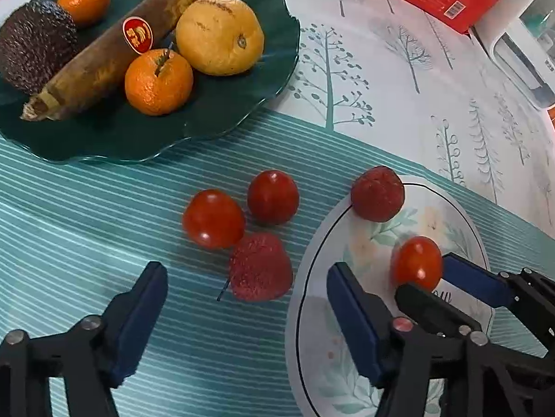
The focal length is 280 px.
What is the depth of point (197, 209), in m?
0.129
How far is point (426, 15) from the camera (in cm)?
31.5
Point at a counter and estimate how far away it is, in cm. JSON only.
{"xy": [15, 232], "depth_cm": 12.6}
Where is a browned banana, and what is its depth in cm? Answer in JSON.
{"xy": [116, 52], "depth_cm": 13.4}
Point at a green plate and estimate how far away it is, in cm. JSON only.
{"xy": [282, 34], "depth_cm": 18.3}
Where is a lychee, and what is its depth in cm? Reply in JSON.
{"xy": [260, 267], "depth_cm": 11.9}
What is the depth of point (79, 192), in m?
0.142
